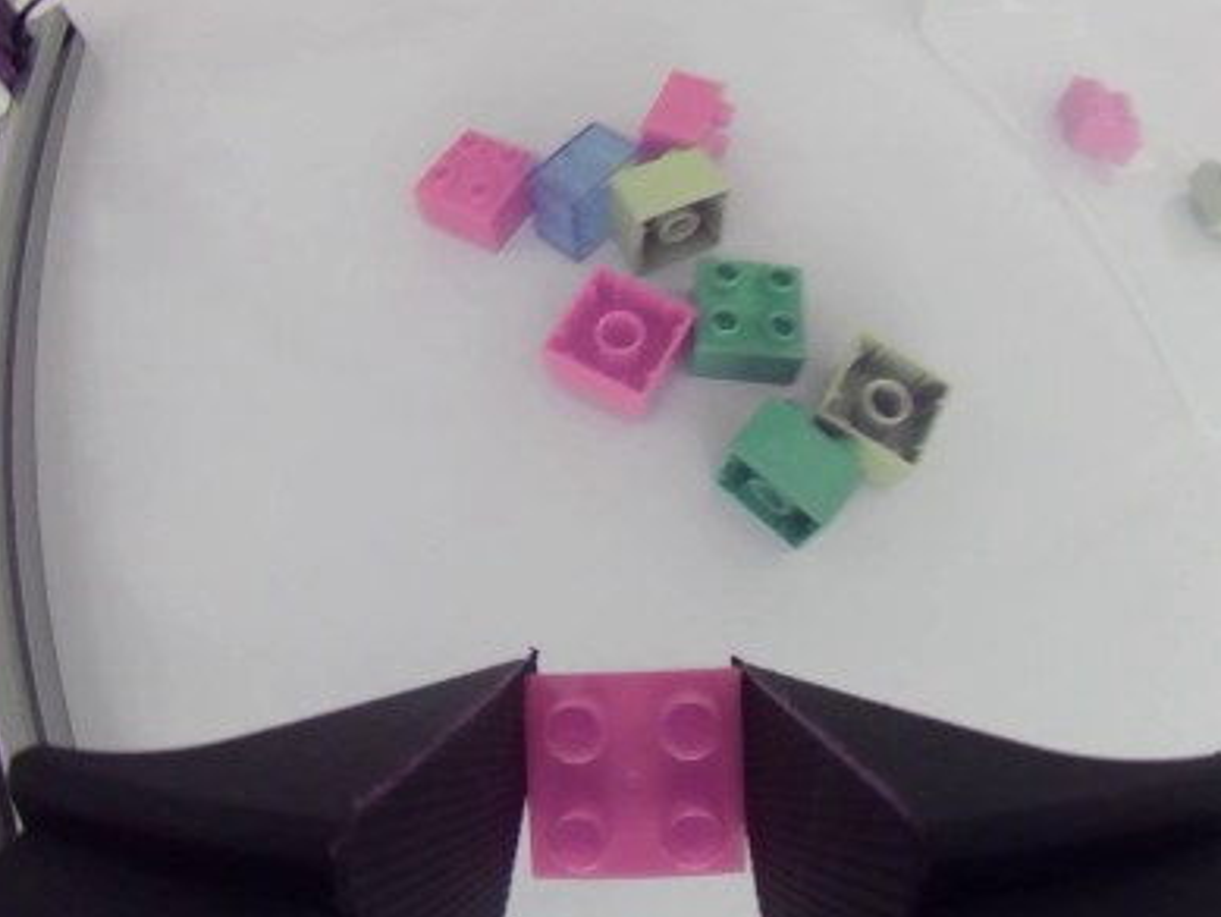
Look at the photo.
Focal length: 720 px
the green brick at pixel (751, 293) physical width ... 0.03 m
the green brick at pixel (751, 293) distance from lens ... 0.20 m
